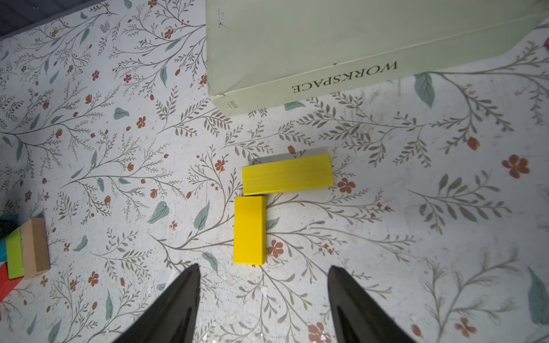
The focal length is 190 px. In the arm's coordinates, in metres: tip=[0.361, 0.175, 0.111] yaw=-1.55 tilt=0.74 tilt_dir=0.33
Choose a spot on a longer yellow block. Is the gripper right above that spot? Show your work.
Longer yellow block: pixel (306, 173)
Going straight down, the gripper lands at: (293, 249)
Error right in the image ≈ 0.015 m
Error up in the image ≈ 0.068 m
Image right, in the arm's axes = (cos(yaw), sin(yaw)) = (cos(-1.55), sin(-1.55)) = (0.021, -1.000)
Image up, in the arm's axes = (-sin(yaw), cos(yaw)) = (1.000, 0.021)
Move = error right · image right + error up · image up = 0.015 · (0.021, -1.000) + 0.068 · (1.000, 0.021) = (0.068, -0.014) m
New position = tip + move = (0.361, 0.175) + (0.068, -0.014) = (0.429, 0.161) m
Length of the move = √(0.068² + (-0.014)²) = 0.069 m
Lined up (within 0.02 m)? 0.069 ≥ 0.02, so no
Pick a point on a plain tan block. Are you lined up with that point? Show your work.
Plain tan block: pixel (39, 245)
Going straight down, the gripper lands at: (293, 249)
Error right in the image ≈ -0.359 m
Error up in the image ≈ -0.013 m (as if seen from straight overhead; perspective puts the point's pixel above the landing spot)
Image right, in the arm's axes = (cos(yaw), sin(yaw)) = (cos(-1.55), sin(-1.55)) = (0.021, -1.000)
Image up, in the arm's axes = (-sin(yaw), cos(yaw)) = (1.000, 0.021)
Move = error right · image right + error up · image up = -0.359 · (0.021, -1.000) + (-0.013) · (1.000, 0.021) = (-0.021, 0.359) m
New position = tip + move = (0.361, 0.175) + (-0.021, 0.359) = (0.340, 0.534) m
Length of the move = √((-0.021)² + 0.359²) = 0.360 m
Lined up (within 0.02 m)? 0.360 ≥ 0.02, so no
